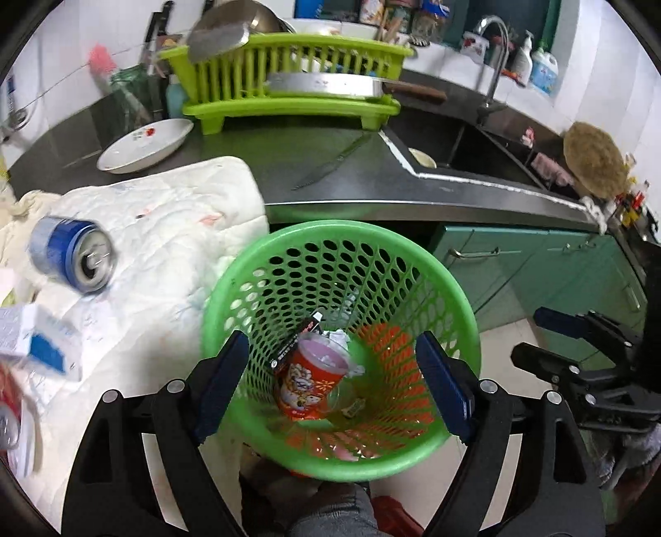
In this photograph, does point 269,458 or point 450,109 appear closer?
point 269,458

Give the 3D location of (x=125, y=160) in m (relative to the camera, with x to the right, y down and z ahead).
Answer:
(-0.358, -0.183, 0.303)

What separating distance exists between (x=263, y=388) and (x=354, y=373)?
0.167 metres

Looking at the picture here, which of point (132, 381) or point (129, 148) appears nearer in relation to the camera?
point (132, 381)

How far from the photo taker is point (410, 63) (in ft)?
1.814

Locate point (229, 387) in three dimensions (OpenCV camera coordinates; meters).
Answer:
(-0.041, 0.048, 0.087)

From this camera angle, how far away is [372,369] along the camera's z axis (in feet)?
1.389

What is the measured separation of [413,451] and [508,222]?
0.392m

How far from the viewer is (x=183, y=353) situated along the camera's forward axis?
157 millimetres

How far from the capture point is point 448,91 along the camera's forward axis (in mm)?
609

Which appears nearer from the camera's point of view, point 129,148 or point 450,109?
point 129,148

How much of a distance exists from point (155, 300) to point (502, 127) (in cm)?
108.1

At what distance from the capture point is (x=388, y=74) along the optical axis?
1.121 ft

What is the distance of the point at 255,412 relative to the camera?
192mm

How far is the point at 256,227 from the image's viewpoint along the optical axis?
0.857ft

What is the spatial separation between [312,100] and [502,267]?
0.530m

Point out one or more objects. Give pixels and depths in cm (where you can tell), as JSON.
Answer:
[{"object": "red can", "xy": [8, 409]}, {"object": "blue-white carton", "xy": [34, 338]}, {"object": "red printed cup", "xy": [312, 378], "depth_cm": 31.3}, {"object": "white cloth", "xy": [165, 231], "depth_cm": 20.6}, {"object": "sink", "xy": [466, 148], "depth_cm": 69.6}, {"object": "knife", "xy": [330, 160], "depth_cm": 34.3}]

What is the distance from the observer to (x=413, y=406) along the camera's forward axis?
0.268 meters
